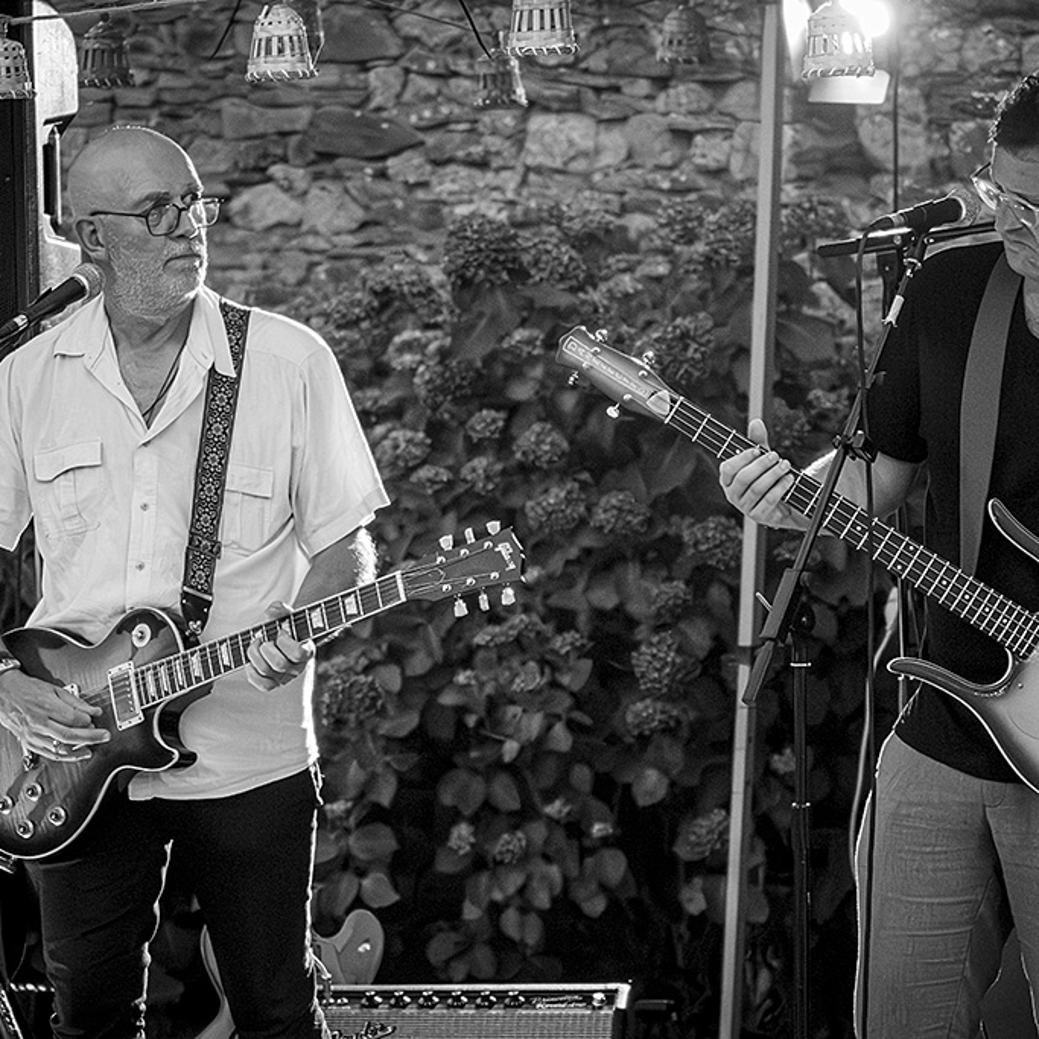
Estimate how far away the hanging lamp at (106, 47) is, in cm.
1310.0
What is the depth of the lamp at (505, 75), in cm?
1340.0
